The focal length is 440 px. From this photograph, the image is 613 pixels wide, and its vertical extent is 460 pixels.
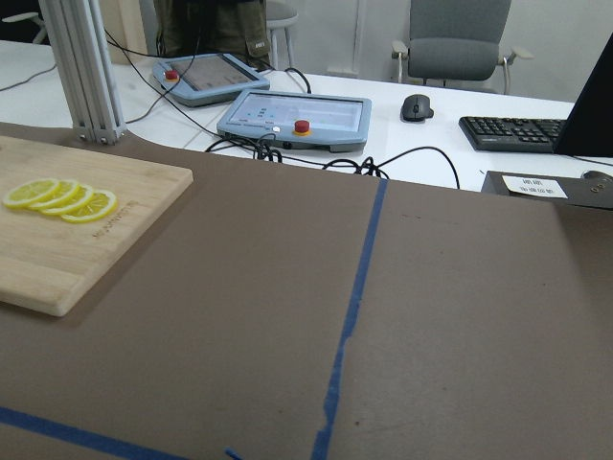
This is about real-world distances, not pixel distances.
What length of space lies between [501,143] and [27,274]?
818 millimetres

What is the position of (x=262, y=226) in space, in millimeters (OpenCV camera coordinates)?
(-49, -2, 490)

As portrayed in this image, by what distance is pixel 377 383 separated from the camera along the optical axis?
338 millimetres

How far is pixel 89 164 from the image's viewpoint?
0.547 meters

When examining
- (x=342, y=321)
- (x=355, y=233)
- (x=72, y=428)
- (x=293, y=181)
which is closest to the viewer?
(x=72, y=428)

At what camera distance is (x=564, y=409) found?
0.325 meters

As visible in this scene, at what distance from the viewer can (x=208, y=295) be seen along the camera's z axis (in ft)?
1.327

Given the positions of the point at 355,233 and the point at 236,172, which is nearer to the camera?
the point at 355,233

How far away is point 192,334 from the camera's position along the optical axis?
1.211ft

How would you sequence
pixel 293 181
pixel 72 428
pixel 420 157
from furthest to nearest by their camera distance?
pixel 420 157, pixel 293 181, pixel 72 428

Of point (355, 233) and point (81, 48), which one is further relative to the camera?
point (81, 48)

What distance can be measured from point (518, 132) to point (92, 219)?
2.694ft

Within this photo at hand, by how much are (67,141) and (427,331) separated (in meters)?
0.536

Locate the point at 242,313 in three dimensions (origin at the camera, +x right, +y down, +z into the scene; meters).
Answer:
(-0.057, 0.075, 0.389)

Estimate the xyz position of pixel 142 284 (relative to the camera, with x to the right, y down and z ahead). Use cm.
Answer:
(-15.4, 5.2, 41.4)

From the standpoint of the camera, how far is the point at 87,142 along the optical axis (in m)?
0.612

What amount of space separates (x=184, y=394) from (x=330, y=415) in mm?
108

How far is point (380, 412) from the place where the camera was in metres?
0.319

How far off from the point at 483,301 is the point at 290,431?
21.6cm

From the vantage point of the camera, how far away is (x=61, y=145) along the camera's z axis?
0.603 metres

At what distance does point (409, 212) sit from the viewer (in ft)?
1.708

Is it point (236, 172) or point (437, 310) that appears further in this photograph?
point (236, 172)

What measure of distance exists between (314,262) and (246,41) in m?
1.292
